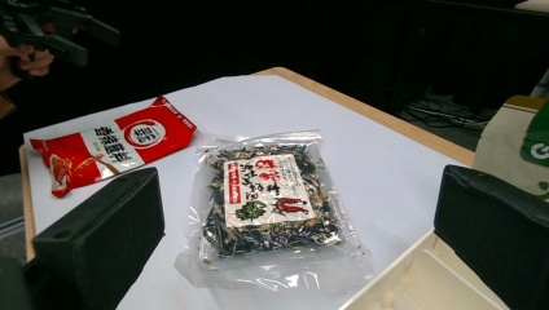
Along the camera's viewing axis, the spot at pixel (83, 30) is 39.5 centimeters out.
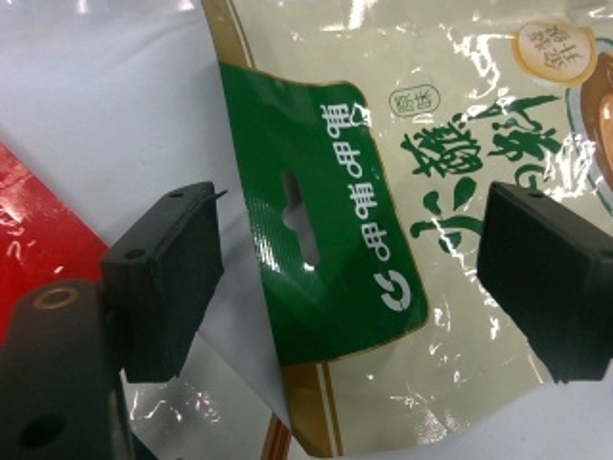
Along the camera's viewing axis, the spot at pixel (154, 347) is 7.4 centimeters out.
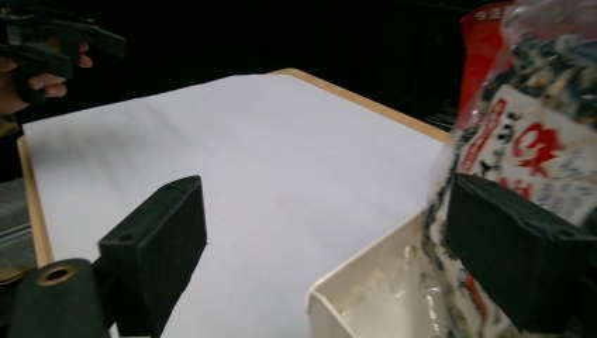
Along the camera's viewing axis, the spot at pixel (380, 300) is 26.0 centimeters out.
